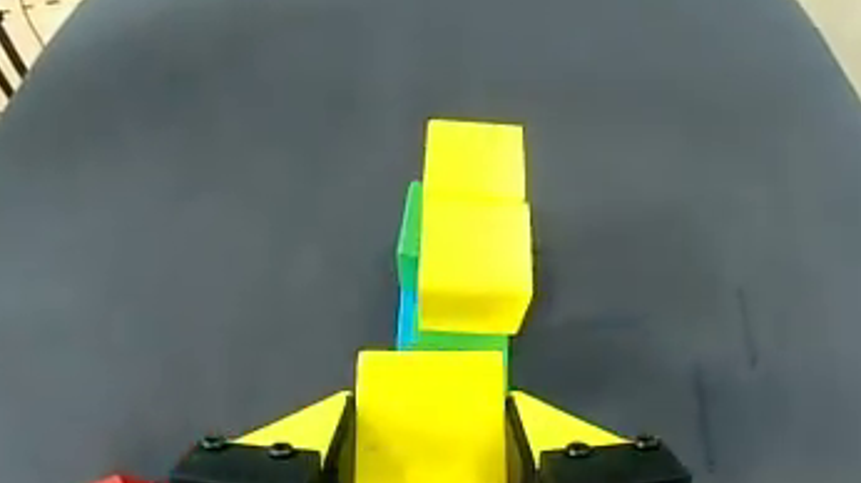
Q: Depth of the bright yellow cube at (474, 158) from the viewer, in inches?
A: 6.2
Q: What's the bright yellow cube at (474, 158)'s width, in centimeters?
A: 2.9
